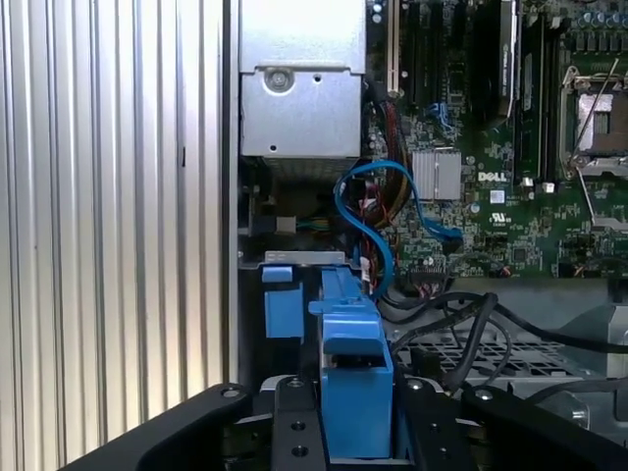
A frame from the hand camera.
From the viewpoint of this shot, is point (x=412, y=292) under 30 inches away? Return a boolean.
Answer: true
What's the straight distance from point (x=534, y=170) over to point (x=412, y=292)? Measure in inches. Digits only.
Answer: 5.8
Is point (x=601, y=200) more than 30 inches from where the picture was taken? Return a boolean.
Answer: false
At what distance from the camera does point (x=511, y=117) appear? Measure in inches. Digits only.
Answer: 13.8
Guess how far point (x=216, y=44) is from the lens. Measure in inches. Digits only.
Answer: 14.3
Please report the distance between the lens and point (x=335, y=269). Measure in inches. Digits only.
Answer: 8.4
